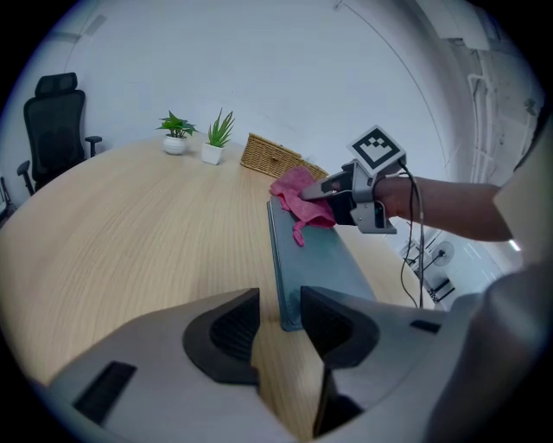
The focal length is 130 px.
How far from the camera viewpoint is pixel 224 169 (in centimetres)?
30.7

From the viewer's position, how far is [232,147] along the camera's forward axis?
57.1cm

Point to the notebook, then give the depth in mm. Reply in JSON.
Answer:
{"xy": [315, 259], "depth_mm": 170}

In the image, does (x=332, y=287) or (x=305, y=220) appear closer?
(x=332, y=287)

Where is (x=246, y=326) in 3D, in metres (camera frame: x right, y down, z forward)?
(-0.021, 0.073, 0.074)

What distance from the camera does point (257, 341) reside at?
0.257 feet

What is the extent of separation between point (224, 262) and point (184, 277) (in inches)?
1.57

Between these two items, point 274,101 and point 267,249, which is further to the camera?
point 274,101

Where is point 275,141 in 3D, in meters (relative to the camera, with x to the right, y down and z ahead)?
(-0.013, -0.546, 0.816)

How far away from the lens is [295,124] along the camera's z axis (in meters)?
0.757

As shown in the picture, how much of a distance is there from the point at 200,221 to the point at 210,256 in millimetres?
54

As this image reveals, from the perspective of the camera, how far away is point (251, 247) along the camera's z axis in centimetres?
15.4

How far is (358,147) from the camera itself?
0.528ft

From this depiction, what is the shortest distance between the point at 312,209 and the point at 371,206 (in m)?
0.107

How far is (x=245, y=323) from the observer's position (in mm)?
74

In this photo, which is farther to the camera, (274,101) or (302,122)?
(302,122)

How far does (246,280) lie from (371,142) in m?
0.241

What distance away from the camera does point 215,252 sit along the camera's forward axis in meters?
0.127
